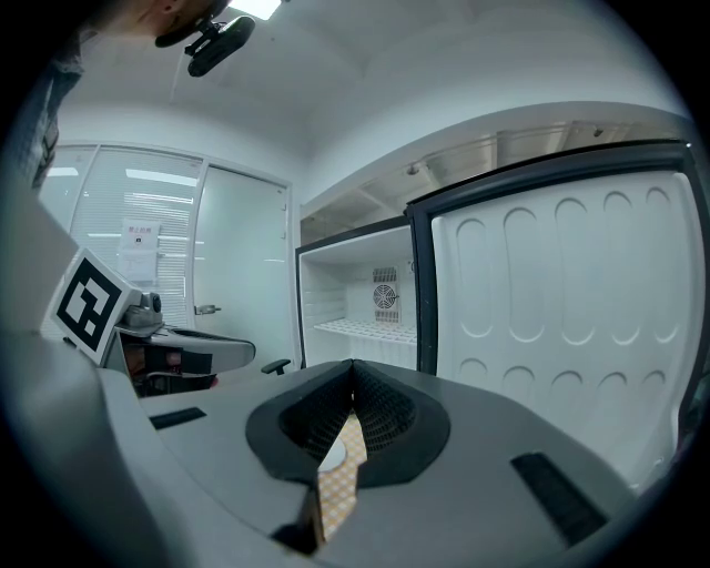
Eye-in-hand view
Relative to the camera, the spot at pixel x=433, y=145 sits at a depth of 94.5 cm.
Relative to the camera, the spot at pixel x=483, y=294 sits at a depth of 17.2 cm.
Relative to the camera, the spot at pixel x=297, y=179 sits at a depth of 172.7 cm.
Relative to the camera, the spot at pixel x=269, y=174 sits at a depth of 146.0 cm.
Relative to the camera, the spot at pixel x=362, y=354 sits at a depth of 62.1 cm.
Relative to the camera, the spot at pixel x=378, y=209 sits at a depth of 311.4 cm.
